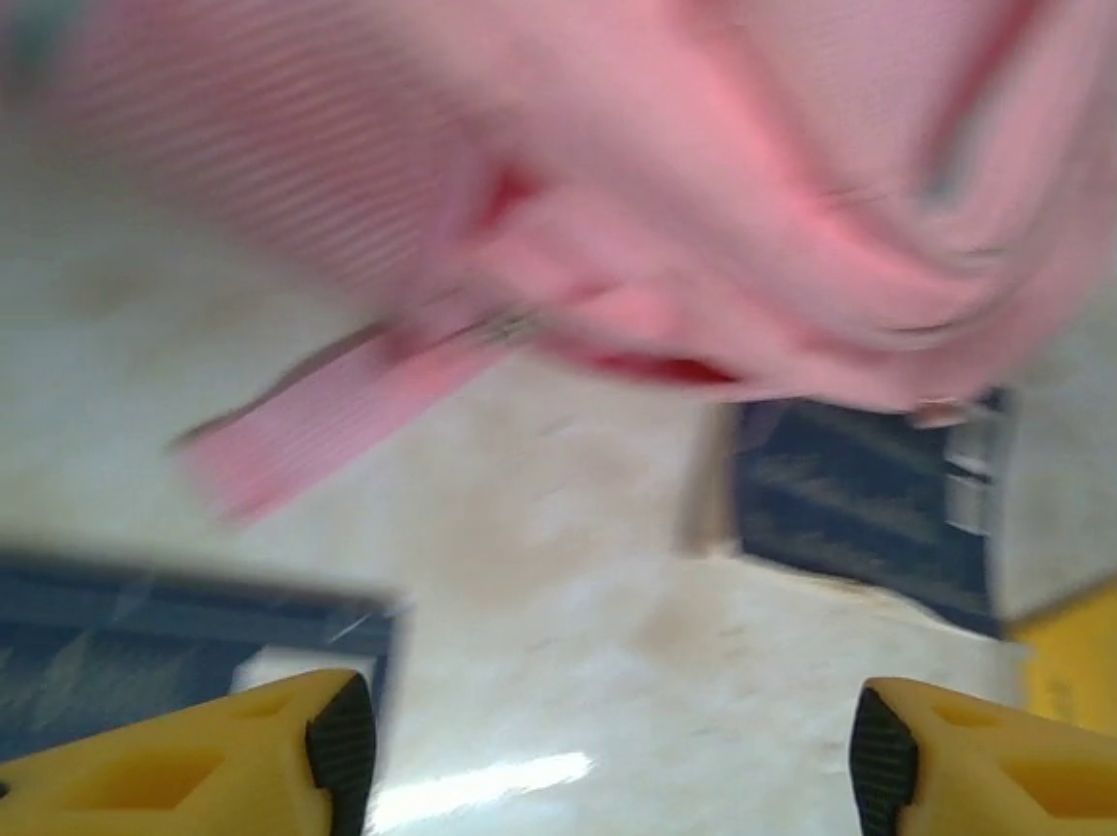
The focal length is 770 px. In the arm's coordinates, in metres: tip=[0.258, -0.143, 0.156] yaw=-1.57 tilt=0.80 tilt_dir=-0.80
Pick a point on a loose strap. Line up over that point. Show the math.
Loose strap: pixel (310, 418)
Going straight down, the gripper lands at: (309, 589)
Offset right in the picture ≈ 0.000 m
Offset up in the picture ≈ 0.046 m
Picture right, in the arm's axes = (cos(yaw), sin(yaw)) = (cos(-1.57), sin(-1.57)) = (0.001, -1.000)
Picture up, in the arm's axes = (-sin(yaw), cos(yaw)) = (1.000, 0.001)
Move = offset right × picture right + offset up × picture up = 0.000 × (0.001, -1.000) + 0.046 × (1.000, 0.001) = (0.046, 0.000) m
Target = tip + move = (0.258, -0.143) + (0.046, 0.000) = (0.304, -0.143) m
Length of the move = √(0.046² + 0.000²) = 0.046 m
Lined up before the move (within 0.02 m)? 0.046 ≥ 0.02, so no
